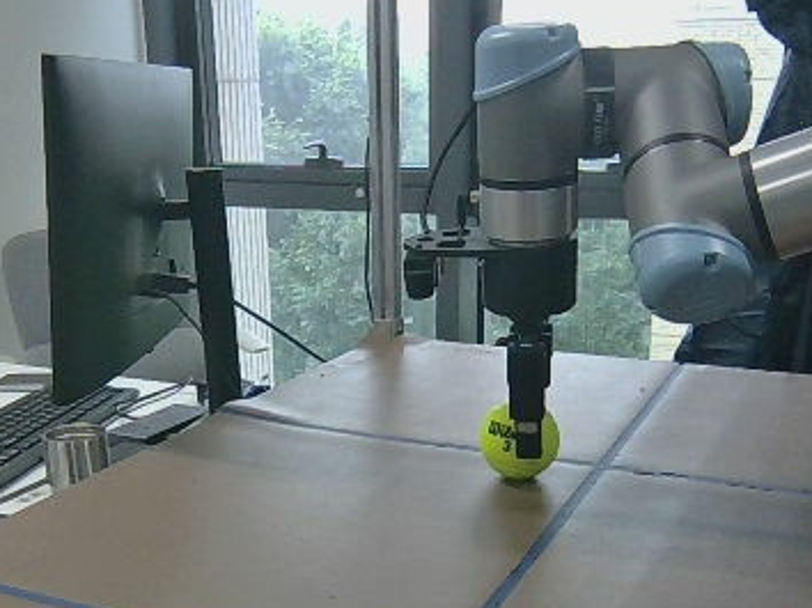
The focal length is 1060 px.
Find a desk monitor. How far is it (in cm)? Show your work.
Pixel: (115, 118)
Endpoints: (131, 63), (145, 352)
Span in the image = √((145 − 131)² + (352 − 63)²) = 289 px
Real span ≈ 30.7 cm
Distance from the camera = focal length × real span ÷ span in the image = 1060 × 30.7 ÷ 289 = 112.6 cm
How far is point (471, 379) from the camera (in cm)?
124.1
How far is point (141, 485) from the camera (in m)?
0.918
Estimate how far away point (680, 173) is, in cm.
72.2
